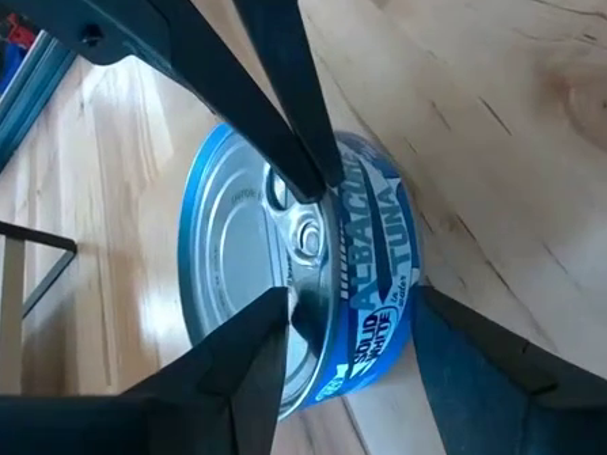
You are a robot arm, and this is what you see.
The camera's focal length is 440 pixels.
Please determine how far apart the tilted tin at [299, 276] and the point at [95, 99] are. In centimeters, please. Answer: 34.0 centimeters
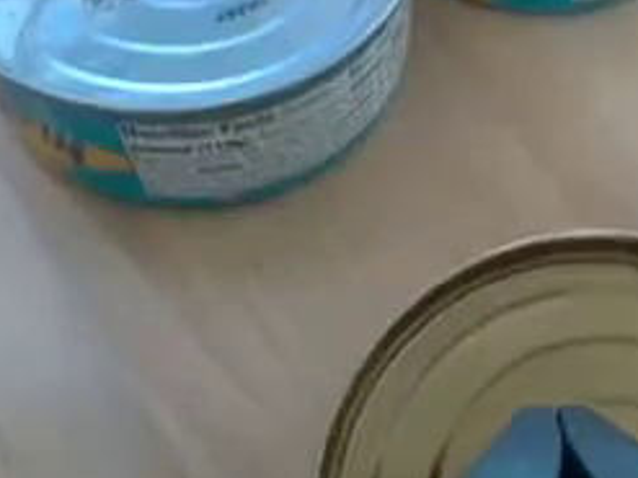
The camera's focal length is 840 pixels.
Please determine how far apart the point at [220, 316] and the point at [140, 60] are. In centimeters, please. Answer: 4.6 centimeters
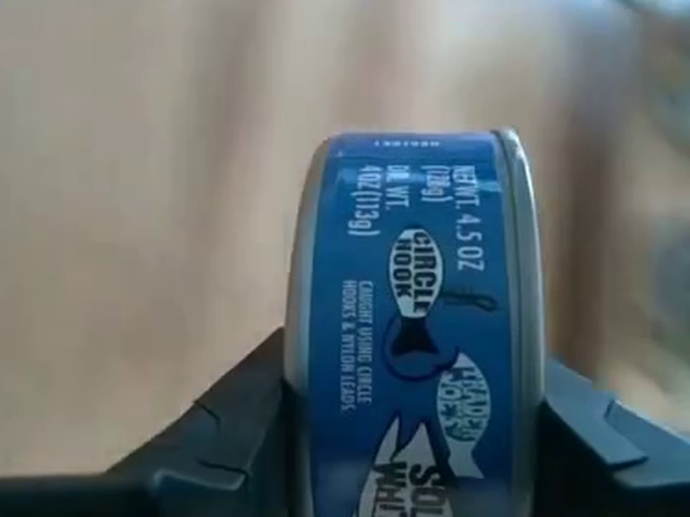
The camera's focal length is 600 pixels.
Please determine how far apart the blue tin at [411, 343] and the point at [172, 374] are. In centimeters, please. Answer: 10.9 centimeters
